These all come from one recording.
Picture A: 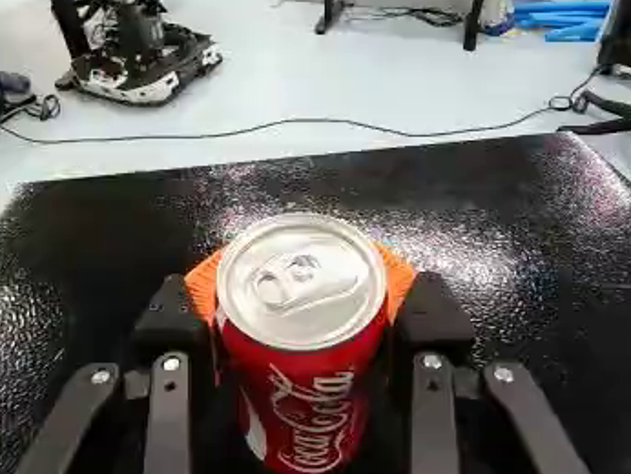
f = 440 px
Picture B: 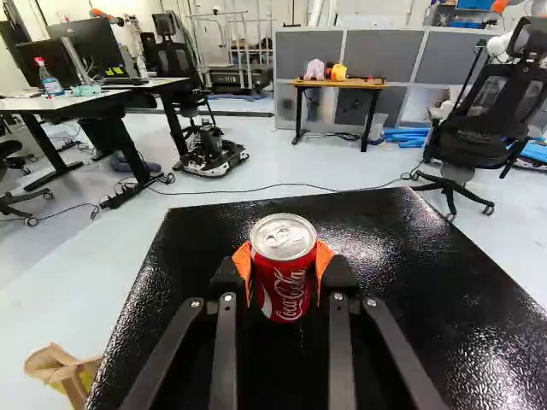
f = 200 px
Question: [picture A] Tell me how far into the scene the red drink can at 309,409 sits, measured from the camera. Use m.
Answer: 0.16 m

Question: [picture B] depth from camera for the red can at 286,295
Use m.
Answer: 0.18 m

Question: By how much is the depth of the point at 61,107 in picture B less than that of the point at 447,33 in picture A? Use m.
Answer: 1.54 m

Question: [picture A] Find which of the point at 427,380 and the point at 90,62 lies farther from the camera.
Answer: the point at 90,62

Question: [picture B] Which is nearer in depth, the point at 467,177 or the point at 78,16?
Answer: the point at 467,177

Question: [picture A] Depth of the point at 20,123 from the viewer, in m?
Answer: 1.80 m

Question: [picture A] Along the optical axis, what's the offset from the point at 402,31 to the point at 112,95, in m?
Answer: -0.73 m

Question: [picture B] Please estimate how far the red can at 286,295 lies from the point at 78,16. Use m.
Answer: 8.36 m

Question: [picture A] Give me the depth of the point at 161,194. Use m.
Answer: 0.32 m

